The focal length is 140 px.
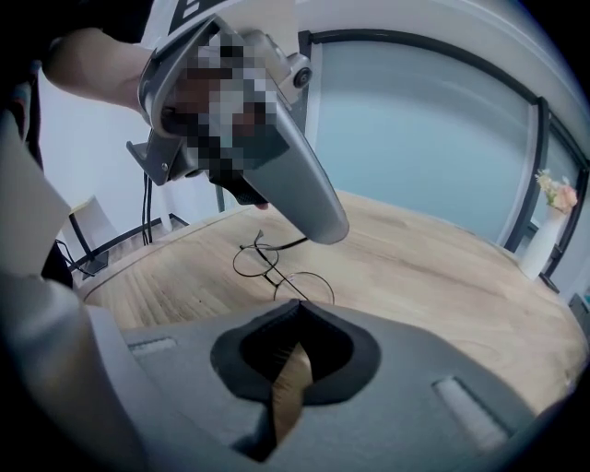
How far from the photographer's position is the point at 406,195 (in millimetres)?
698

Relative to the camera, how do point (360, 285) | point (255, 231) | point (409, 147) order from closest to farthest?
point (360, 285), point (255, 231), point (409, 147)

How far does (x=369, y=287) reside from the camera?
0.154m

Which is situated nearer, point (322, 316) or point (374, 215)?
point (322, 316)

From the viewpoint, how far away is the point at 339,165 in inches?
32.40

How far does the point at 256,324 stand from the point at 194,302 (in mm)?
94

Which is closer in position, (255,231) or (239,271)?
(239,271)

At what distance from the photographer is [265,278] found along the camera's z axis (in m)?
0.156

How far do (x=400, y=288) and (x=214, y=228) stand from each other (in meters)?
0.320

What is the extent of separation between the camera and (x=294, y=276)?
0.538ft

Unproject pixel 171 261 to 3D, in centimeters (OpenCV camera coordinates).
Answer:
(-17.4, 4.0, 15.6)

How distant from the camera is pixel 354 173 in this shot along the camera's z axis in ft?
2.626

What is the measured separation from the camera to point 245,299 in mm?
129

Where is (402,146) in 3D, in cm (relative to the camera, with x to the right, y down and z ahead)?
(59.9, -49.1, 59.9)

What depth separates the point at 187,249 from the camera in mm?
183

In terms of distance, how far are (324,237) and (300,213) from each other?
0.069ft

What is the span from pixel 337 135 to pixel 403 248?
2.681ft
